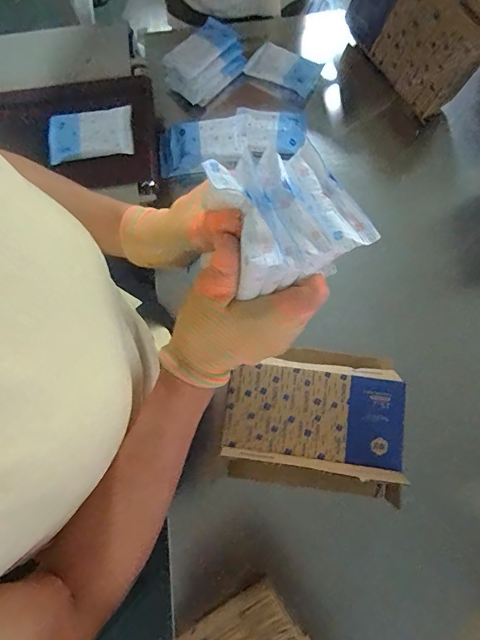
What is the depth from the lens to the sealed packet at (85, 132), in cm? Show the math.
Edges: (47, 142), (132, 130)
Physical size across the line of sight ≈ 13.7 cm
Size in the image = √((132 - 47)² + (142 - 130)²) = 86 px
Focal length ≈ 420 px
Distance = focal length · physical size / size in the image = 420 · 13.7 / 86 = 66.9 cm
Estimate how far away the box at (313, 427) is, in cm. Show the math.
Edges: (222, 427), (403, 427)
Physical size across the line of sight ≈ 26.4 cm
Size in the image = 403 - 222 = 181 px
Distance = focal length · physical size / size in the image = 420 · 26.4 / 181 = 61.3 cm
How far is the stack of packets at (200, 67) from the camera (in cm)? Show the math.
Edges: (172, 91), (238, 35)
Physical size across the line of sight ≈ 16.0 cm
Size in the image = √((238 - 172)² + (91 - 35)²) = 87 px
Distance = focal length · physical size / size in the image = 420 · 16.0 / 87 = 77.2 cm
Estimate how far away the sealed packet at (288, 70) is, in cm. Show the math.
Edges: (251, 56), (316, 84)
Physical size across the line of sight ≈ 13.5 cm
Size in the image = √((316 - 251)² + (84 - 56)²) = 71 px
Distance = focal length · physical size / size in the image = 420 · 13.5 / 71 = 79.9 cm
